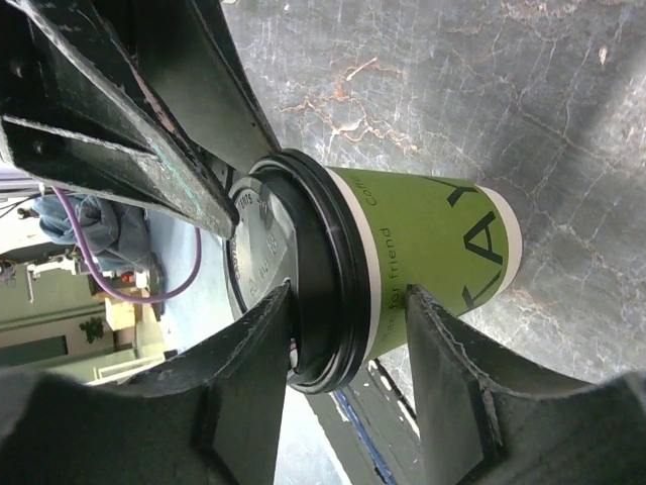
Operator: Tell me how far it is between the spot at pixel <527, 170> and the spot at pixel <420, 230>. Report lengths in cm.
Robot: The distance is about 7.2 cm.
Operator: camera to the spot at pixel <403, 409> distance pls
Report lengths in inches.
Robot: 11.5 in or so.
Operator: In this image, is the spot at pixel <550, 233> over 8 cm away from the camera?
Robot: Yes.
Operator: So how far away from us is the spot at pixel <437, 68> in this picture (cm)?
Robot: 23.0 cm, roughly.
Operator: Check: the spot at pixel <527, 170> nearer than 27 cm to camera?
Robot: Yes.
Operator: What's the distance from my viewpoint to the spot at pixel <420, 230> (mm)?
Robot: That's 159 mm.
